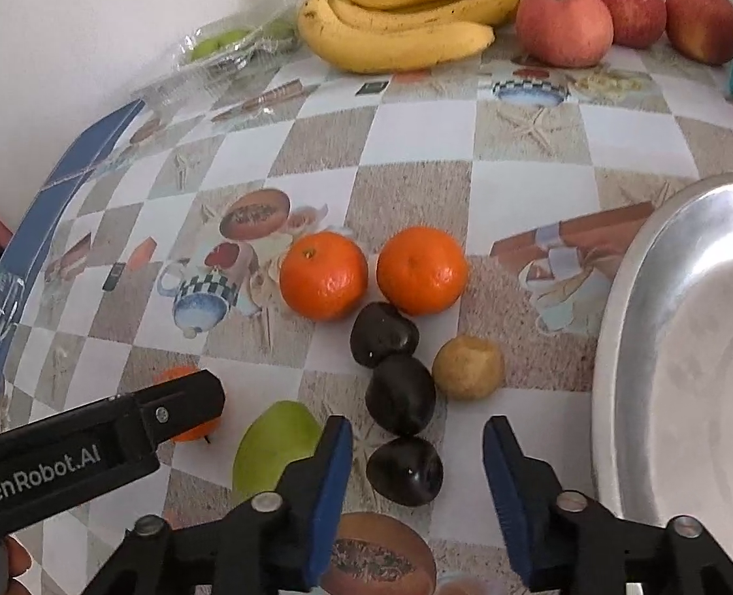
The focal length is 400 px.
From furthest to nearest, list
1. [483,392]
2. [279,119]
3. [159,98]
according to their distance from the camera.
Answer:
[159,98] → [279,119] → [483,392]

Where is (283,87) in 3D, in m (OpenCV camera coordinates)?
(-0.080, -0.192, 0.326)

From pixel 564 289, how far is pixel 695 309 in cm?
6.2

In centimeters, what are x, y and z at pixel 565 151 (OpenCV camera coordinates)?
(10.7, -8.2, 19.1)

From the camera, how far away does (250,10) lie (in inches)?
14.63

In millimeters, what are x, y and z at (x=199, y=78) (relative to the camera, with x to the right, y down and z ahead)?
(-184, -234, 356)

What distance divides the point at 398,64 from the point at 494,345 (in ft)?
0.760

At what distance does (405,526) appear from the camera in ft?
0.431

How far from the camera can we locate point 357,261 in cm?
16.8

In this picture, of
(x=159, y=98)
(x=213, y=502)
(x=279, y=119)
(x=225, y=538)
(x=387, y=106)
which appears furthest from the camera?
(x=159, y=98)

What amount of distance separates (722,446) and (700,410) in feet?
0.062

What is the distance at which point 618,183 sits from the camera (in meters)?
0.172

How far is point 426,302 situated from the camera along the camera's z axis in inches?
5.99

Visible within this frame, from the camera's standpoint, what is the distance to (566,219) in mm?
171

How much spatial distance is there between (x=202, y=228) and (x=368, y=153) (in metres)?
0.121

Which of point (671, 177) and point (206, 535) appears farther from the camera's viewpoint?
point (671, 177)

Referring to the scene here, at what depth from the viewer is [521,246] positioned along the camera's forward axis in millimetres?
172

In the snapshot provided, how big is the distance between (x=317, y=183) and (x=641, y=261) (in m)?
0.181

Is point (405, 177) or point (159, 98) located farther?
point (159, 98)

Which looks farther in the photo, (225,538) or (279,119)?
(279,119)

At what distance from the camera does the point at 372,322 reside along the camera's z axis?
156 millimetres

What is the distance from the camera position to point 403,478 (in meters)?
0.122

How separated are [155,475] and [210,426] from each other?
55 millimetres
